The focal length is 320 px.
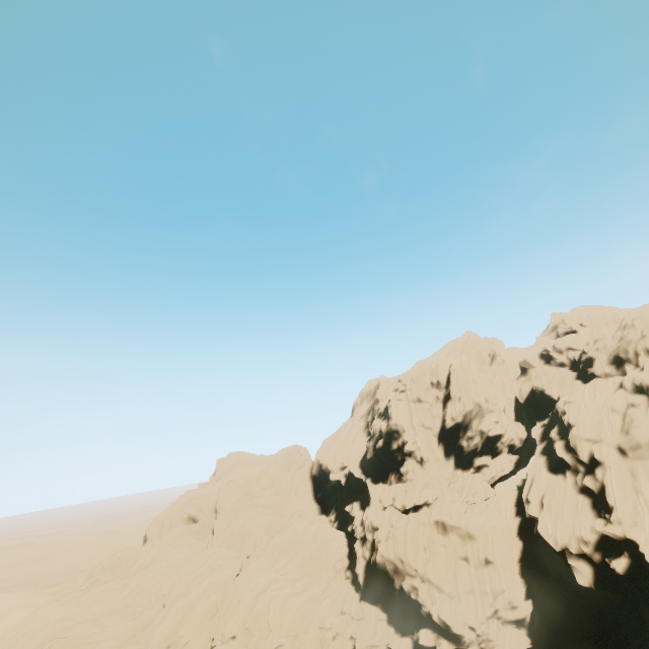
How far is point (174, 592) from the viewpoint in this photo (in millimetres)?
47469

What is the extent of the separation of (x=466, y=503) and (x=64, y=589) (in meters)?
92.5

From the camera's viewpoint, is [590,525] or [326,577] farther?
[326,577]

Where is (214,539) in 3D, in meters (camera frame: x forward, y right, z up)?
(59.78, -20.27, -39.70)

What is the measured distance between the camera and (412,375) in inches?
2115

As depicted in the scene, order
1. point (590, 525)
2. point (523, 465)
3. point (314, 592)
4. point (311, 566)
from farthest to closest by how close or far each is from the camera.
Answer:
point (523, 465), point (311, 566), point (314, 592), point (590, 525)

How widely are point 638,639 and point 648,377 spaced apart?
2553 centimetres

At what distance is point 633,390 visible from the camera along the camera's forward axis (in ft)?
129

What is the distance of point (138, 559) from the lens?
173 ft

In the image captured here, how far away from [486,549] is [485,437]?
1712 centimetres

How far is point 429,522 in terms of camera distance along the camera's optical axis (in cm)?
4372

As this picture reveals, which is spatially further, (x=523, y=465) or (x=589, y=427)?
(x=523, y=465)

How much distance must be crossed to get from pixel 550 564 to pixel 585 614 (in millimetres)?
4863

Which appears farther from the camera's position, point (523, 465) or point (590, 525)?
point (523, 465)

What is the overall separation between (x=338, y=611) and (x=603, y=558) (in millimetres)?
35364

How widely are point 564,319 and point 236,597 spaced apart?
77231 millimetres

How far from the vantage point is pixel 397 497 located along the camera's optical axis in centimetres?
4869

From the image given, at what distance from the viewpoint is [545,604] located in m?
36.0

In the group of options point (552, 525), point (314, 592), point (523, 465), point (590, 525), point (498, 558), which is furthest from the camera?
point (523, 465)

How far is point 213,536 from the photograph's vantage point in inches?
2394

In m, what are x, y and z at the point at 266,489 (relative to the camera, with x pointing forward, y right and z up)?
(70.94, -12.75, -36.02)

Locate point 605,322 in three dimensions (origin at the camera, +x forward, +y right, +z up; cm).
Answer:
(5834, 5059, 27)

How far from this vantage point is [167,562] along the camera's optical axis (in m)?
51.8
